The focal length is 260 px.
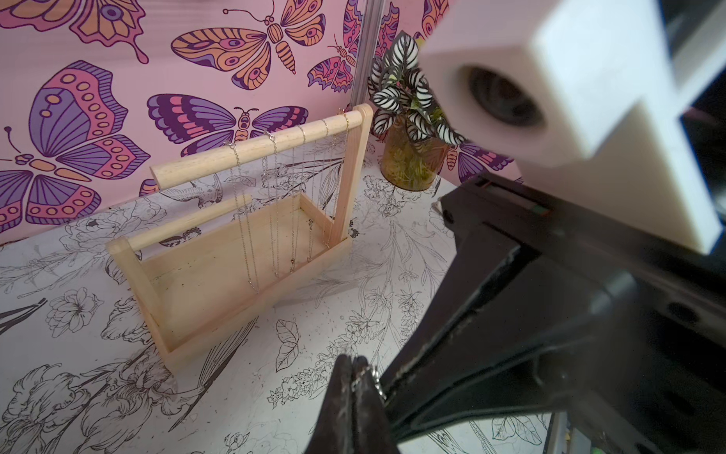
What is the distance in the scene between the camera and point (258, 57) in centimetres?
54.6

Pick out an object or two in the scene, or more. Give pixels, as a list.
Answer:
- thin silver necklace [372, 375]

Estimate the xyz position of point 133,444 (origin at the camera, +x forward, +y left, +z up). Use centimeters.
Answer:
(26.5, 23.7, -21.0)

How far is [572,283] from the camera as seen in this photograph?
0.266ft

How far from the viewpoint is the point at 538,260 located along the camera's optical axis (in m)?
0.090

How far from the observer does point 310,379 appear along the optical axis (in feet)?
1.119

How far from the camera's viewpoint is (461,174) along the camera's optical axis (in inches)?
29.71

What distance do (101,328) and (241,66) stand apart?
48.7cm

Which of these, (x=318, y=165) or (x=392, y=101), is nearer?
(x=392, y=101)

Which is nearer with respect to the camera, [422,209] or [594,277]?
[594,277]

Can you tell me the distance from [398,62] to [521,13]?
512mm

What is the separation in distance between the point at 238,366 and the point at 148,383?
0.097 m

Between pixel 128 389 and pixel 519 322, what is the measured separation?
407 millimetres

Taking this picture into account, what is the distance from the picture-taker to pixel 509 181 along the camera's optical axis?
0.124 metres

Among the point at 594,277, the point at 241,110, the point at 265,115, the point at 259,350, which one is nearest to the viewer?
the point at 594,277

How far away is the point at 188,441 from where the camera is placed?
0.276 m

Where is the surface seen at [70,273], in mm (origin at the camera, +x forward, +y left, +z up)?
(360, 420, -63)

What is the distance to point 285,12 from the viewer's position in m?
0.539
